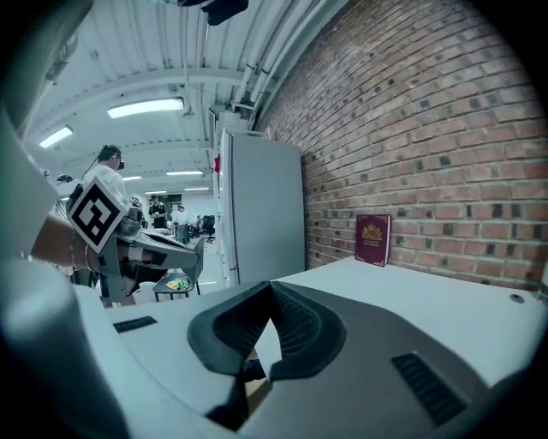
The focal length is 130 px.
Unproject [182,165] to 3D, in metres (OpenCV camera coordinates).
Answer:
(-2.883, -1.738, 3.494)

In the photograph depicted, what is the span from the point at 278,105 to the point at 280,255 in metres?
1.65

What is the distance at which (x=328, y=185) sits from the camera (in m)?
0.78

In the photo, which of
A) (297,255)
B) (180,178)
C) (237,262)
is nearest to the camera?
(237,262)

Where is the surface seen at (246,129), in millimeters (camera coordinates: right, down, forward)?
(-482, -1630, 2067)

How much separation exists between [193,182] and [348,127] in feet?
13.99

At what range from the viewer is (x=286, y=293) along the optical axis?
0.09m

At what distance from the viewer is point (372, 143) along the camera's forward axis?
475 millimetres

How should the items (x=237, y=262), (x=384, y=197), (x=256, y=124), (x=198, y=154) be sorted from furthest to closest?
(x=198, y=154), (x=256, y=124), (x=237, y=262), (x=384, y=197)

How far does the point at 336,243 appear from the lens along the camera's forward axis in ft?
2.47

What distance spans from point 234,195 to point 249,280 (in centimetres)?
53.8

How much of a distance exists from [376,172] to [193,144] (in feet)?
11.84

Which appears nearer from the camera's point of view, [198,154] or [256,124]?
[256,124]

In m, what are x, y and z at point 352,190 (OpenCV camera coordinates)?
(0.429, -0.153, 0.624)

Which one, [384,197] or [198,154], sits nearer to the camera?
[384,197]

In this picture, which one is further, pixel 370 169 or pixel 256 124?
pixel 256 124

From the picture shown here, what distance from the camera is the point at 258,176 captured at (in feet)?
2.56

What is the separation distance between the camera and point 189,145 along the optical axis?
258.8cm

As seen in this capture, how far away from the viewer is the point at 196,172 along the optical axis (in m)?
3.59

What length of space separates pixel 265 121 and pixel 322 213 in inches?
67.02

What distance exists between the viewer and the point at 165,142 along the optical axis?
2.34 meters

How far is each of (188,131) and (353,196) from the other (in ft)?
11.00

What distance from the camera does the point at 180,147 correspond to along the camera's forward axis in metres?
2.51
